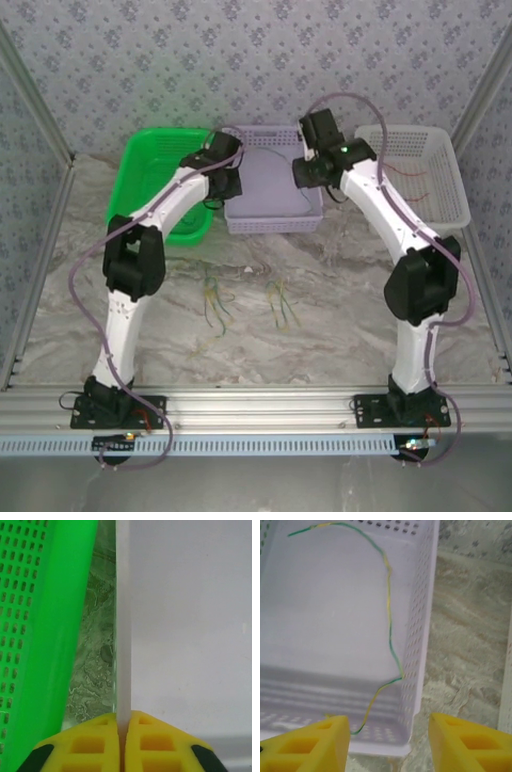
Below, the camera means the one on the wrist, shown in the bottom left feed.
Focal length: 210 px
**Which horizontal and vertical shift centers the end effector on the lavender basket seen at column 123, row 624 in centimeters? Just the number. Count right and down as positive.**
(0.0, -4.5)

**Which horizontal and vertical shift centers the end effector on the green basket seen at column 0, row 624 in centimeters? Just the number. Use signs: + is right and down.**
(-9.7, -1.7)

**What forward advance puts the fingertips level with the green basket seen at column 0, row 624 in centimeters? Just the number.**
8.6

**How much reach is still needed along the approach axis to get level with the lavender basket seen at column 123, row 624 in centimeters? Just the number.**
0.6

